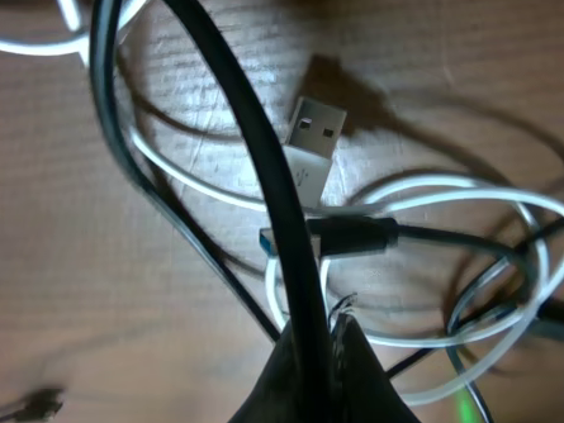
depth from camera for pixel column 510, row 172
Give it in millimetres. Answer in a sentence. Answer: The depth of pixel column 510, row 172 is 125 millimetres.
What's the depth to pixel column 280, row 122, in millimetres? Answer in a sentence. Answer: The range from the camera to pixel column 280, row 122 is 117 millimetres.
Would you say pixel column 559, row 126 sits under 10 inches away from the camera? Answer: Yes.
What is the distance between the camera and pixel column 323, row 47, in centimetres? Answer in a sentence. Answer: The distance between the lens and pixel column 323, row 47 is 10.3 centimetres.
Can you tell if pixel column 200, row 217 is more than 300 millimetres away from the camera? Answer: No.
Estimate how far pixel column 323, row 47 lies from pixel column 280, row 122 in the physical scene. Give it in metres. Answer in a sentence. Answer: The real-world distance between pixel column 280, row 122 and pixel column 323, row 47 is approximately 0.024 metres.
